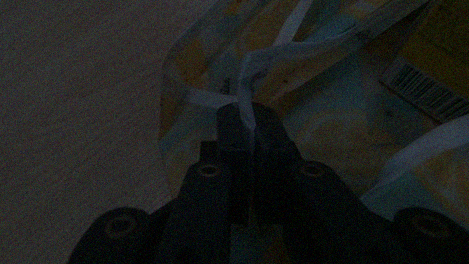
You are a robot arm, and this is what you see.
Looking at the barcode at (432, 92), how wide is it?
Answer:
roughly 11 mm
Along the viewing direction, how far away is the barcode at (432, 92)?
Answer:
109 mm or so.
